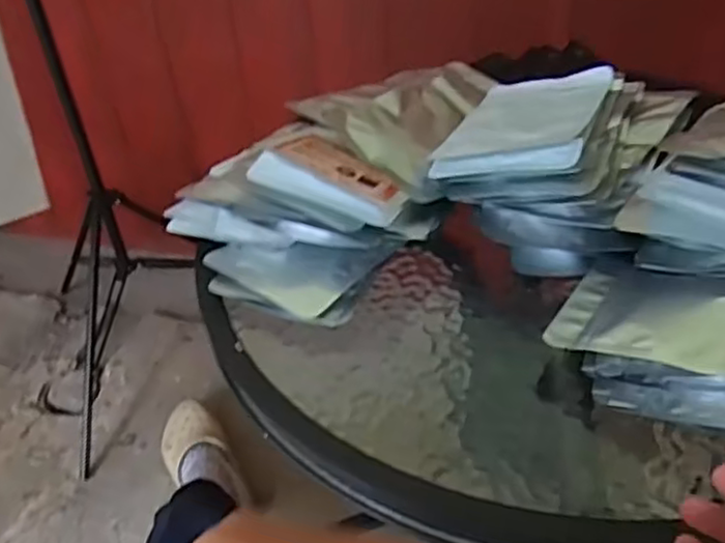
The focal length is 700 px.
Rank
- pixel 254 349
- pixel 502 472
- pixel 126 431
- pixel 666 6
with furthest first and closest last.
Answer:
pixel 126 431, pixel 666 6, pixel 254 349, pixel 502 472

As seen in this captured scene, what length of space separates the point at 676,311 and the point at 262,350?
284mm

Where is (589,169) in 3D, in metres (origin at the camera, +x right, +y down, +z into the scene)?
(0.174, -0.078, 0.538)

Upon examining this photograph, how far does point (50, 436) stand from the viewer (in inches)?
52.69

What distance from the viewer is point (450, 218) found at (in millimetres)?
606

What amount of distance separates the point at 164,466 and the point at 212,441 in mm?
129

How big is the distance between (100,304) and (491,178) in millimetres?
953

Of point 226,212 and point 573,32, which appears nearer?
point 226,212

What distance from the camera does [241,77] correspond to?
1444mm

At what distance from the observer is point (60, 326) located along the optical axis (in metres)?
1.545

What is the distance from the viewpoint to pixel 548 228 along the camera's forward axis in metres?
0.562

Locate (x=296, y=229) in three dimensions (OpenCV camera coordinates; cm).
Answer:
(-5.2, -3.3, 55.3)

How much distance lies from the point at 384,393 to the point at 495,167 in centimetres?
20.5

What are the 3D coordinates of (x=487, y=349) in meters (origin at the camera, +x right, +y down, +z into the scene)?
(0.090, 0.056, 0.508)

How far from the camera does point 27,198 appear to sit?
1.207 m

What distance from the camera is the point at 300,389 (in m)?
0.483

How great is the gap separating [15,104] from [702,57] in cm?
110.2

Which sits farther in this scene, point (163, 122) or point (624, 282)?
point (163, 122)

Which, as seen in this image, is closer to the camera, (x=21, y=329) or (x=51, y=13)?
(x=51, y=13)

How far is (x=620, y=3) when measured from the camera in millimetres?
1120

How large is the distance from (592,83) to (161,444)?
962mm

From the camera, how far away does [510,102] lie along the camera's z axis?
67.6cm

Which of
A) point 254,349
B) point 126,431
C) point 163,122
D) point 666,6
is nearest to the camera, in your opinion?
point 254,349
